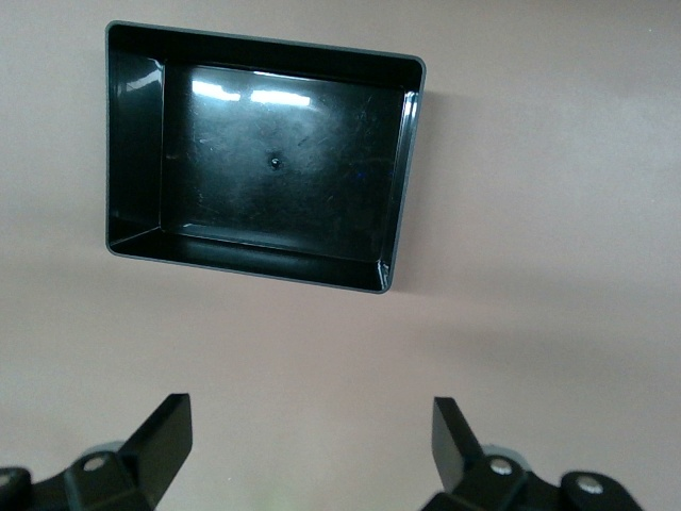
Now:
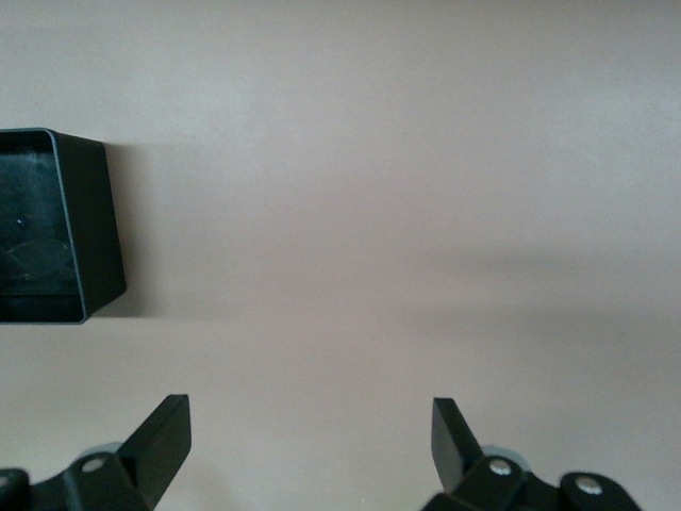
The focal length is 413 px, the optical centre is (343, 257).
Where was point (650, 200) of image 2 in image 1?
[533, 204]
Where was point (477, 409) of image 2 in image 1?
[348, 399]
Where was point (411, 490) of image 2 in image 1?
[277, 475]
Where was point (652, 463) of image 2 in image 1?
hidden
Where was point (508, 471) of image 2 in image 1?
on the gripper
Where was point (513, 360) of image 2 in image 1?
[387, 352]
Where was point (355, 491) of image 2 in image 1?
[221, 471]
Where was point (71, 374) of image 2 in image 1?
out of view
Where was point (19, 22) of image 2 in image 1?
out of view
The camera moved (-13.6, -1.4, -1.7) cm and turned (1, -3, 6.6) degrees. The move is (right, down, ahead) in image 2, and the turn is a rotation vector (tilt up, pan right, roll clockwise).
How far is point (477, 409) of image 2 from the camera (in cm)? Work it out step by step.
In image 1: (348, 399)
Lens distortion: small
With the camera's turn undone = (348, 399) rotated by (-1, 3, -6.6) degrees = (387, 405)
Shift in x = 387 - 477 = -90 px
Pixels from centre = 387 - 343 = 44 px
Depth = (focal length × move right - pixels from centre × move ahead) / shift = (413 × (-13.6) - 44 × (-1.7)) / (-90) = (-5616.8 - (-74.8)) / (-90) = -5542 / (-90) = 61.6 cm
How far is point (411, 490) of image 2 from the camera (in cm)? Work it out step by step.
In image 1: (277, 475)
Lens distortion: small
With the camera's turn undone = (277, 475) rotated by (-1, 3, -6.6) degrees = (324, 488)
Shift in x = 324 - 411 = -87 px
Pixels from centre = 324 - 343 = -19 px
Depth = (focal length × move right - pixels from centre × move ahead) / shift = (413 × (-13.6) - (-19) × (-1.7)) / (-87) = (-5616.8 - 32.3) / (-87) = -5649.1 / (-87) = 64.9 cm
